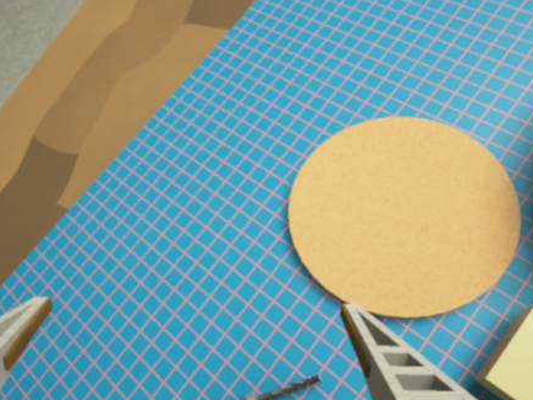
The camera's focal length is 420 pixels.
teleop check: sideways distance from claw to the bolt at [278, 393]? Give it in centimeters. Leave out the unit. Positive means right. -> 3.0
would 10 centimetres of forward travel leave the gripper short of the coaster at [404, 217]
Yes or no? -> no
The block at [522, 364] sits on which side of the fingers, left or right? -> right
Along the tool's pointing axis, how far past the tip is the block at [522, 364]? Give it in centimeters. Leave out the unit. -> 0.8
